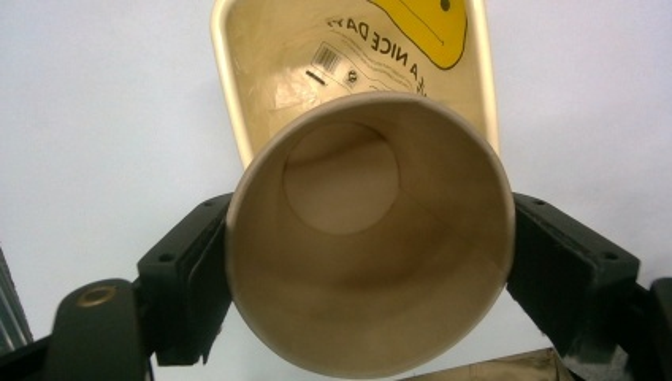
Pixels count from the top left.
### Tell me if pixel column 91, row 202 is nearer to the camera than 70 centimeters.
(a) No (b) Yes
b

### Is it pixel column 414, row 215 or pixel column 78, row 286 that's farther from the camera?
(a) pixel column 78, row 286 (b) pixel column 414, row 215
a

### What's the z-distance of pixel column 186, row 157 from the camera?
(a) 55.1 centimeters (b) 89.6 centimeters (c) 33.9 centimeters
c

### How long would a straight line from pixel column 165, row 137 to pixel column 91, row 202 be?
(a) 14.5 centimeters (b) 10.1 centimeters
b

### Now find how far pixel column 238, row 335 is from pixel column 414, row 215.
(a) 32.4 centimeters (b) 20.6 centimeters (c) 13.1 centimeters (d) 51.0 centimeters
a

### What's the z-distance of pixel column 165, row 137 from the camera?
(a) 33.3 centimeters (b) 19.9 centimeters (c) 11.9 centimeters (d) 55.8 centimeters
a

### How far from the camera would you say pixel column 22, row 115 is?
(a) 31.9 centimeters (b) 21.7 centimeters
a

